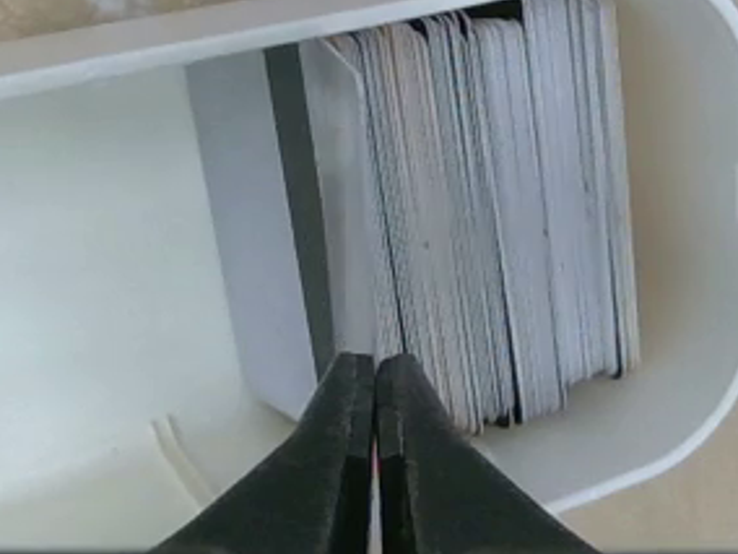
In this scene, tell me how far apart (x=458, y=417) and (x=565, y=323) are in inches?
1.19

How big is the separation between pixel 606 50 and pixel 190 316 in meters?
0.110

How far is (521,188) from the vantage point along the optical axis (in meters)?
0.204

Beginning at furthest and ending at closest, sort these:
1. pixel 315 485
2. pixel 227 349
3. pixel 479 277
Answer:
pixel 227 349
pixel 479 277
pixel 315 485

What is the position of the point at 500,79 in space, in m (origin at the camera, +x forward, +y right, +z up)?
(0.196, 0.025, 0.038)

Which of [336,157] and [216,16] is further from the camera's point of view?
[216,16]

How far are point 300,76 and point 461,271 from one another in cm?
5.1

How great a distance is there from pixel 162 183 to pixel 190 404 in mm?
53

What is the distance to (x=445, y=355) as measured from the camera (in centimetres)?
20.8

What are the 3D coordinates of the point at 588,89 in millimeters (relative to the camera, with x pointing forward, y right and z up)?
(205, 44, 38)

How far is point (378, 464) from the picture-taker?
0.338 ft

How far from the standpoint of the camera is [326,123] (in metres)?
0.184

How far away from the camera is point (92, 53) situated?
0.180 m

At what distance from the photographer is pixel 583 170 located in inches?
8.23

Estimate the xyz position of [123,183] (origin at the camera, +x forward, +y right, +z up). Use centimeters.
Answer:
(22.4, -5.4, 2.1)

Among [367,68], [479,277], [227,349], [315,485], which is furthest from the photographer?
[227,349]

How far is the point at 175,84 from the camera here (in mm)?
225

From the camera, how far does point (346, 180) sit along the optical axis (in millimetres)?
189

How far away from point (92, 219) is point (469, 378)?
0.291 feet

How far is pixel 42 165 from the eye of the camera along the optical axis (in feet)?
0.709

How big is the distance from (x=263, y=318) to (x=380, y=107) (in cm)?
5.7
